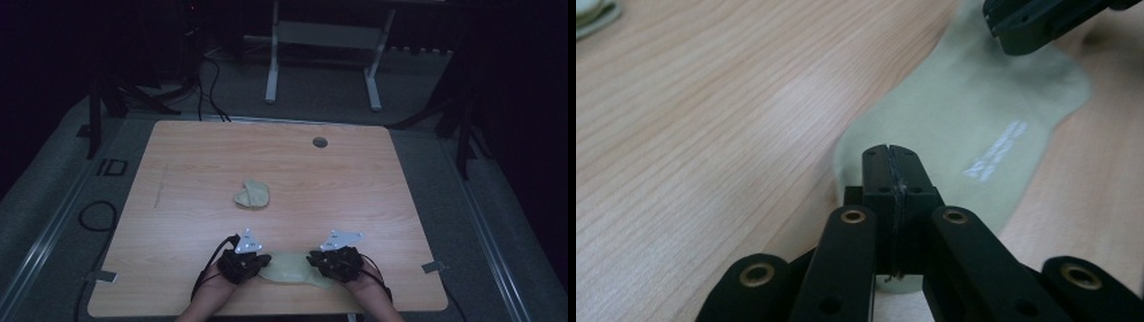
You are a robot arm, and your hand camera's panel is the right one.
Find the depth of the sock seen at (978, 108). In inches, please.
=> About 5.9 inches
What depth would a depth sensor at the camera report for the spot at (700, 293)? In inches, please.
=> About 3.8 inches
Measured from the camera, is the spot at (746, 20) farther than the spot at (874, 204)? Yes or no?
=> Yes
